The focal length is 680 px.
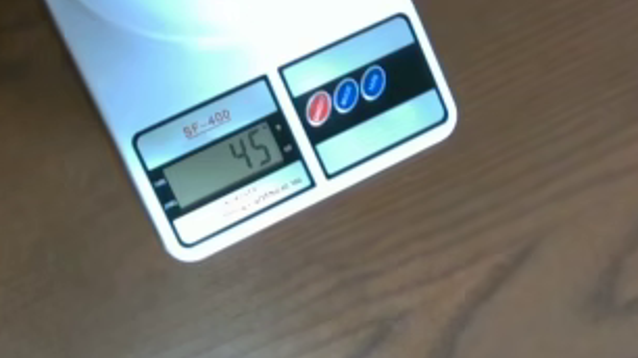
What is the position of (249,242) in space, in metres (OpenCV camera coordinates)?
(-0.033, 0.030, 0.317)

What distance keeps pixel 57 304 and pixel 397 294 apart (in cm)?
16.0

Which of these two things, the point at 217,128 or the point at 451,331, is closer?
the point at 217,128

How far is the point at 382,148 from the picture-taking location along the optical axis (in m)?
0.325

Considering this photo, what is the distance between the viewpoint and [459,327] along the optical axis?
34.0 cm

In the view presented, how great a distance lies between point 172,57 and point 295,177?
7.6 cm

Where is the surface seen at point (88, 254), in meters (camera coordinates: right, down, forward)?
(-0.105, 0.034, 0.295)

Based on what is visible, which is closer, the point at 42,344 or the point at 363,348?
the point at 42,344

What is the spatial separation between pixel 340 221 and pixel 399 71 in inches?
2.94

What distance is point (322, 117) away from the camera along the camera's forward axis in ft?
1.035

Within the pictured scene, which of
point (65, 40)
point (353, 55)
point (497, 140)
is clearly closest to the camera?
point (65, 40)

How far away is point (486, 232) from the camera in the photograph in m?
0.351

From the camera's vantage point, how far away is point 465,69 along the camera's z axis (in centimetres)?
36.0

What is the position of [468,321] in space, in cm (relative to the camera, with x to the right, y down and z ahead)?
(7.1, 7.0, 34.1)

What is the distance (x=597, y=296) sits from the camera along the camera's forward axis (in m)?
0.362

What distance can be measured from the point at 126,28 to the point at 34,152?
0.239ft

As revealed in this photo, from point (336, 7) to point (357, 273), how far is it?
0.407 feet

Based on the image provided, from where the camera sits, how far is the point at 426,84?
33.2 cm

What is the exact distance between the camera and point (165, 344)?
29.9 cm

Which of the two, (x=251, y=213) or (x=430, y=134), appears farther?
(x=430, y=134)

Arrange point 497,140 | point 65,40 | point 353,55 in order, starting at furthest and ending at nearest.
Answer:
point 497,140 → point 353,55 → point 65,40

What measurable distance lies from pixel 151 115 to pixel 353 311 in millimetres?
132

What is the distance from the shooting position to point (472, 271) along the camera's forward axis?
0.346 meters
